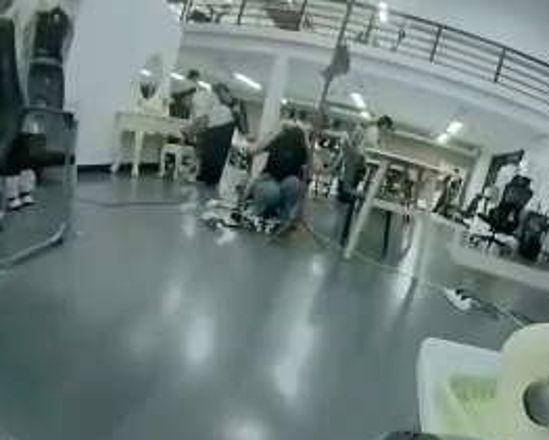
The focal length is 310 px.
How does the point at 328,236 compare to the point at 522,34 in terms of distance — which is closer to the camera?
the point at 328,236

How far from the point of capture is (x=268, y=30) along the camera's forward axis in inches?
232.71

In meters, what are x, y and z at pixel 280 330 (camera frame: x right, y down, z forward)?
(0.008, 0.424, 1.217)

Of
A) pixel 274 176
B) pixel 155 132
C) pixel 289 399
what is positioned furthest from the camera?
pixel 155 132

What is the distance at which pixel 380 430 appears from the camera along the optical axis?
719 mm

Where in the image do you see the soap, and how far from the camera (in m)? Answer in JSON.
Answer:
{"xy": [543, 363], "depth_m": 0.117}

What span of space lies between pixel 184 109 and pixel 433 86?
4111 millimetres

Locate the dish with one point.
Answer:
(460, 399)

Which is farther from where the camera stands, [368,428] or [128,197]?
[128,197]

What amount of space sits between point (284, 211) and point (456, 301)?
1.480m

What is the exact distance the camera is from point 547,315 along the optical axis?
1604 mm

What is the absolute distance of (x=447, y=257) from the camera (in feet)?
9.478

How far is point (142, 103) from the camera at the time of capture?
14.670 feet

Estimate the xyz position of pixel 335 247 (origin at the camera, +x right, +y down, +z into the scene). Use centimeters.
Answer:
(45.9, 20.7, 247.0)

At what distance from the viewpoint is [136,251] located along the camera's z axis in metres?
1.822

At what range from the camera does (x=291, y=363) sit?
1014mm

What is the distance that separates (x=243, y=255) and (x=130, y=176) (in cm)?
276.4

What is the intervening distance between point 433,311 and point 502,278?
1.578m

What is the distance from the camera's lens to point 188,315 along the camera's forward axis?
125.1 centimetres
